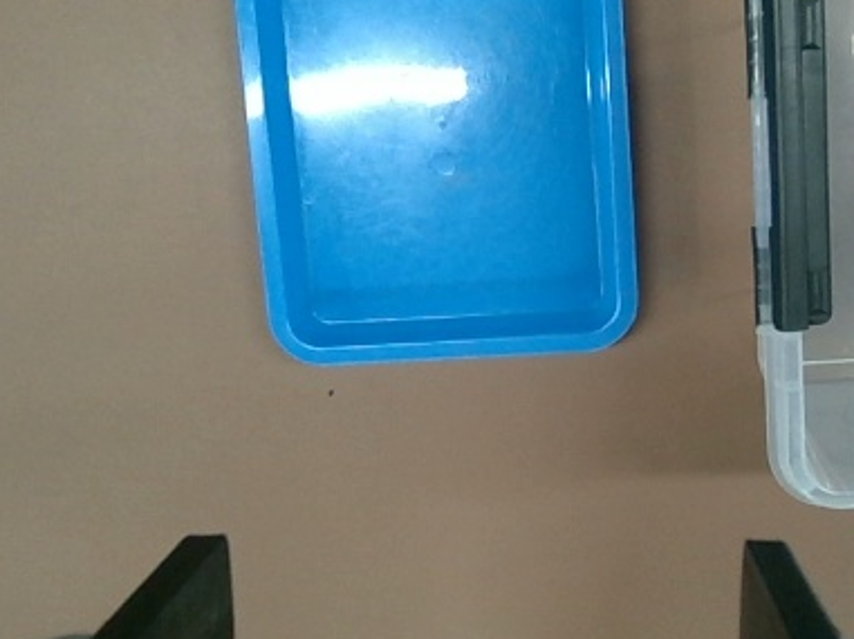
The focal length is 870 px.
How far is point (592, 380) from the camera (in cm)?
64.6
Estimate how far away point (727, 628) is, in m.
0.670
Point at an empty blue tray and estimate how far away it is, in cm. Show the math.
Pixel: (433, 119)
Opposite edges: (250, 134), (628, 100)
Size in pixels = √((628 − 250)² + (134 − 100)²) = 380 px
Real size ≈ 26.2 cm
Depth = focal length × real size / size in pixels = 870 × 26.2 / 380 = 60.0 cm
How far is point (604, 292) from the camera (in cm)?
62.7
